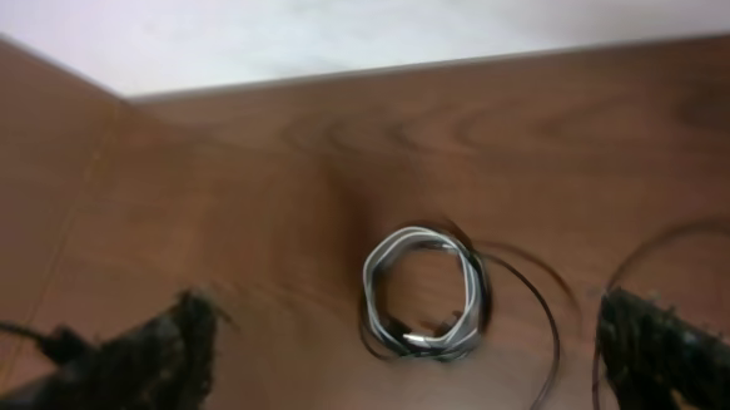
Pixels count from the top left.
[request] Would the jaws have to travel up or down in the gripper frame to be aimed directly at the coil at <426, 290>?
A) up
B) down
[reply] B)
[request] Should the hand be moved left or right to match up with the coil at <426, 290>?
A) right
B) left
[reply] A)
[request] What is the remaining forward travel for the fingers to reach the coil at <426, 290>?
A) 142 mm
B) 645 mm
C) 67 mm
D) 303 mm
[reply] D)
